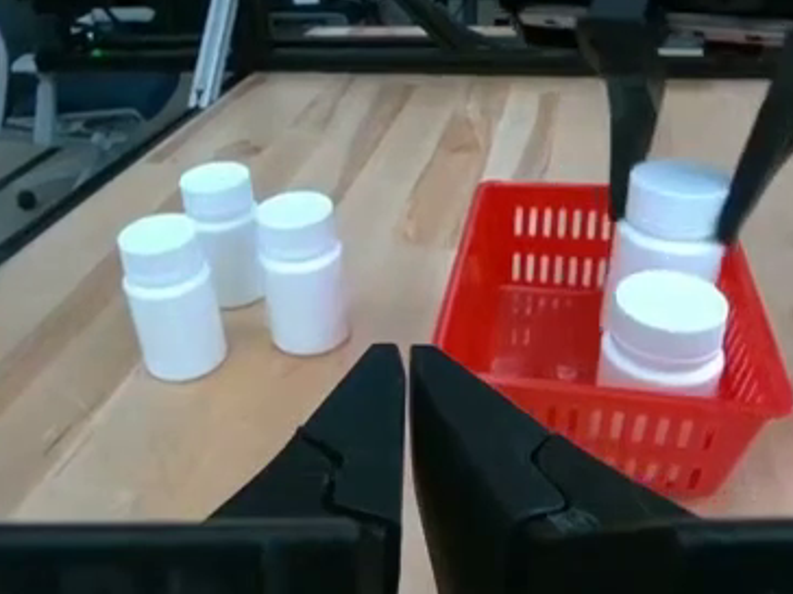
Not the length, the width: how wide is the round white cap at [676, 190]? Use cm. Looks like 3.3 centimetres.
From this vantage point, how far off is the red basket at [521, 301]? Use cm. The depth is 36.2 centimetres.
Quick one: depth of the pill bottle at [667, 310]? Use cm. About 23.5 centimetres.
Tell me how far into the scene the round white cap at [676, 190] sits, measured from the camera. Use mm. 260 millimetres from the camera.
